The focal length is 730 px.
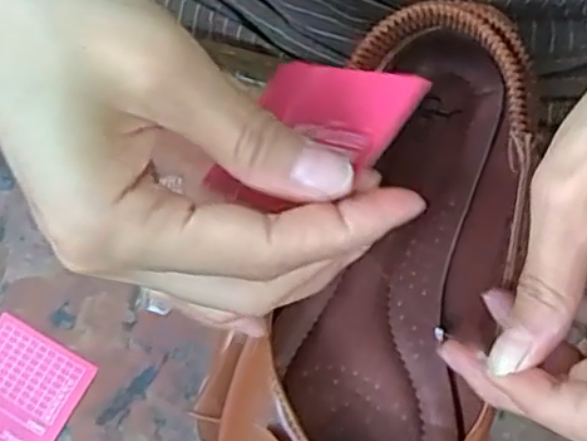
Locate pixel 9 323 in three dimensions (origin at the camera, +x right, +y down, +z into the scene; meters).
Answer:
(-0.136, 0.049, 0.373)

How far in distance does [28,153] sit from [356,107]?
0.319ft

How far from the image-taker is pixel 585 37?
378 millimetres

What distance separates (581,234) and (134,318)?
232 millimetres

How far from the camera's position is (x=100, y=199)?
6.79 inches

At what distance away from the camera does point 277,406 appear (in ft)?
0.810

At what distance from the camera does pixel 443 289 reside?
0.281 m

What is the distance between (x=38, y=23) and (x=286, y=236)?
78mm

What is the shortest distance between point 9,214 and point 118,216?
233 millimetres

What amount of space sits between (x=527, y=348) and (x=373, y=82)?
0.300 ft

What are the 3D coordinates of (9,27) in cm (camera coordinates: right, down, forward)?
(-6.7, -4.6, 17.8)

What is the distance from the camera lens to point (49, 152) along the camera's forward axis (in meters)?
0.173

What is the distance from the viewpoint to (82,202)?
0.566ft

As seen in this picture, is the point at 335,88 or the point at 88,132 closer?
the point at 88,132

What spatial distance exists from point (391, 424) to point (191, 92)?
0.144m

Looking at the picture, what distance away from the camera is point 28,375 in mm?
366

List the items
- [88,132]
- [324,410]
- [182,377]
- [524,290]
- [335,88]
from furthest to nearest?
1. [182,377]
2. [324,410]
3. [335,88]
4. [524,290]
5. [88,132]

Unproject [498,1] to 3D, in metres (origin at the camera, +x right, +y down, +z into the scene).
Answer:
(0.105, -0.112, 0.363)

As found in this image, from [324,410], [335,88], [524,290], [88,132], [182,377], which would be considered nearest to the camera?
[88,132]

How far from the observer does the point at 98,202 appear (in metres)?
0.172

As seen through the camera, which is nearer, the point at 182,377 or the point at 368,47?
the point at 368,47

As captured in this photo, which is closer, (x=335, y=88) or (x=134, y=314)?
(x=335, y=88)

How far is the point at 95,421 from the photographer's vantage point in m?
0.361
